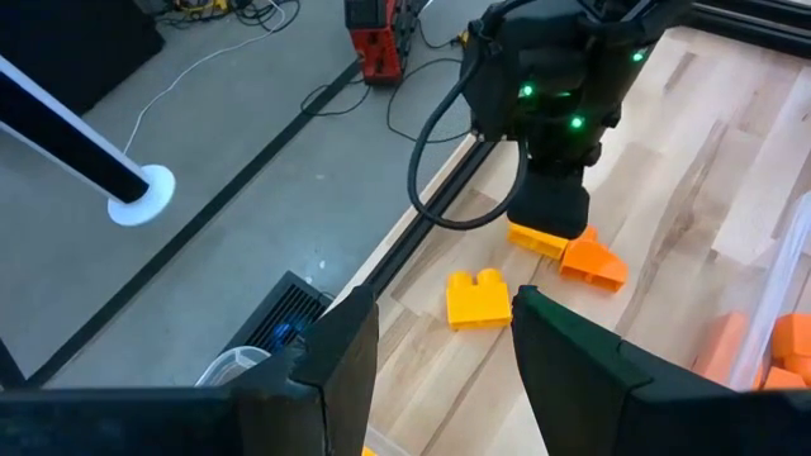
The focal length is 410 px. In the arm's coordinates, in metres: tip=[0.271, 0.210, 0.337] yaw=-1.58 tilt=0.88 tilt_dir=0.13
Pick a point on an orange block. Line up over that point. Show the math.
Orange block: pixel (719, 348)
Spot straight below the gripper: (478, 423)
Offset right in the image ≈ 0.220 m
Offset up in the image ≈ 0.053 m
Image right, in the arm's axes = (cos(yaw), sin(yaw)) = (cos(-1.58), sin(-1.58)) = (-0.009, -1.000)
Image up, in the arm's axes = (-sin(yaw), cos(yaw)) = (1.000, -0.009)
Move = offset right · image right + offset up · image up = 0.220 · (-0.009, -1.000) + 0.053 · (1.000, -0.009) = (0.051, -0.220) m
New position = tip + move = (0.271, 0.210) + (0.051, -0.220) = (0.322, -0.010) m
Length of the move = √(0.051² + (-0.220)²) = 0.226 m
Lined up before the move (within 0.02 m)? 0.226 ≥ 0.02, so no
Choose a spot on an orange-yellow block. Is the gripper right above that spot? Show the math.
Orange-yellow block: pixel (479, 309)
Spot straight below the gripper: (478, 423)
Offset right in the image ≈ 0.010 m
Offset up in the image ≈ 0.105 m
Image right, in the arm's axes = (cos(yaw), sin(yaw)) = (cos(-1.58), sin(-1.58)) = (-0.009, -1.000)
Image up, in the arm's axes = (-sin(yaw), cos(yaw)) = (1.000, -0.009)
Move = offset right · image right + offset up · image up = 0.010 · (-0.009, -1.000) + 0.105 · (1.000, -0.009) = (0.105, -0.011) m
New position = tip + move = (0.271, 0.210) + (0.105, -0.011) = (0.376, 0.199) m
Length of the move = √(0.105² + (-0.011)²) = 0.106 m
Lined up (within 0.02 m)? 0.106 ≥ 0.02, so no
